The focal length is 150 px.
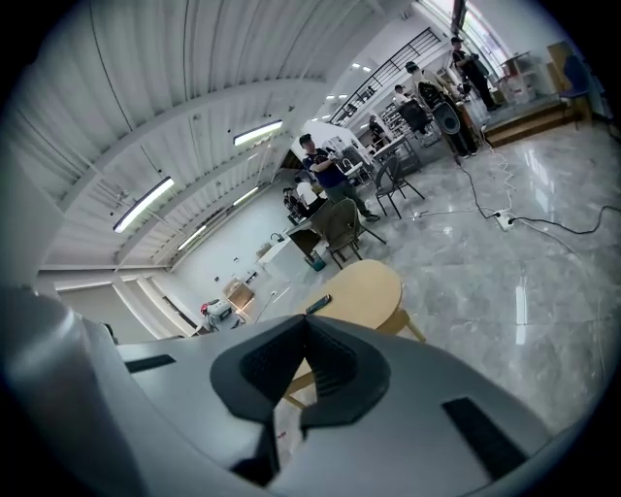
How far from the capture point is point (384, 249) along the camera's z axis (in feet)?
4.98

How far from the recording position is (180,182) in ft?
7.40

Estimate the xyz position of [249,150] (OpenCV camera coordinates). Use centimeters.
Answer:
(-150.3, -243.1, 326.0)

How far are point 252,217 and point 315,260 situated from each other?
378.0cm

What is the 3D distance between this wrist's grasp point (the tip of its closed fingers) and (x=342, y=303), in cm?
67.5

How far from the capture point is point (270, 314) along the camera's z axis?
2.24 m

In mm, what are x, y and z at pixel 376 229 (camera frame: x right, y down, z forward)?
(985, -222, 1977)

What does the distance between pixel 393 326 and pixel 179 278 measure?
19.758 feet

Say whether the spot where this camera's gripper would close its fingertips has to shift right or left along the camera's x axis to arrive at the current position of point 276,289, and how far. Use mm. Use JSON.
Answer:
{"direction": "left", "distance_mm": 661}

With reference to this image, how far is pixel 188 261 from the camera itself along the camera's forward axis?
4.25 meters

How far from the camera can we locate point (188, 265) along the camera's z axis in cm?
423.6

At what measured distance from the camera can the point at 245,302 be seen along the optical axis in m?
3.59

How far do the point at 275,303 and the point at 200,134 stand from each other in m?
3.11

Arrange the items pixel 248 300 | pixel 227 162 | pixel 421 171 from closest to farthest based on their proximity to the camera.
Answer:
pixel 421 171 < pixel 227 162 < pixel 248 300

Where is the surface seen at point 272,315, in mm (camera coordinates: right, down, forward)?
(-569, 1125, 2155)

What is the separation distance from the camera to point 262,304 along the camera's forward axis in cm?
283.0

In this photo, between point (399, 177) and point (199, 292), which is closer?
point (399, 177)

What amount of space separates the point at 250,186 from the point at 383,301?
535.7cm

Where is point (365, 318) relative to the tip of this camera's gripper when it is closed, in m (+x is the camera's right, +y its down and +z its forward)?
(0.241, 0.249, 0.433)

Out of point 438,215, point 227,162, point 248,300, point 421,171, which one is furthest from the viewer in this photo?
point 248,300

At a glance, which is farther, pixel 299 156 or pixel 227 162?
pixel 299 156

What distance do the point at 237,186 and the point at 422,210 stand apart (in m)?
5.21

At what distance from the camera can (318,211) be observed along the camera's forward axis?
5.872 feet

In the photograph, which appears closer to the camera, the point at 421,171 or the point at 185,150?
the point at 185,150

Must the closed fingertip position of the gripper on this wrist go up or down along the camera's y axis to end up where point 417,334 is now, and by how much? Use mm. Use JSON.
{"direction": "down", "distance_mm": 419}

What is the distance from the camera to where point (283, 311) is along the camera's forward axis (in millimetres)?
2031

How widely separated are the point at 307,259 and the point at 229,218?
3748 mm
